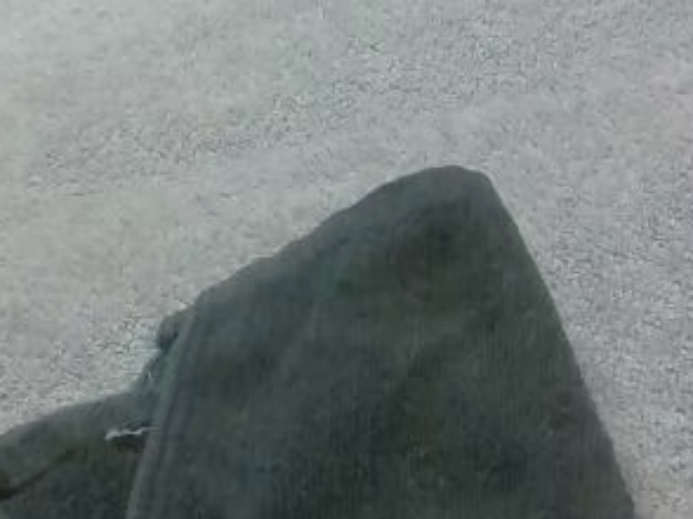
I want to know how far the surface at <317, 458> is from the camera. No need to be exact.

28 centimetres.

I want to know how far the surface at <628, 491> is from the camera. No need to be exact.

29 centimetres.

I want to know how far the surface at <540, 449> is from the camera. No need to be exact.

27 centimetres.

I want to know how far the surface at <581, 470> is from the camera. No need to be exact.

27 centimetres.

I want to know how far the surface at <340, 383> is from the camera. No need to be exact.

29 centimetres.

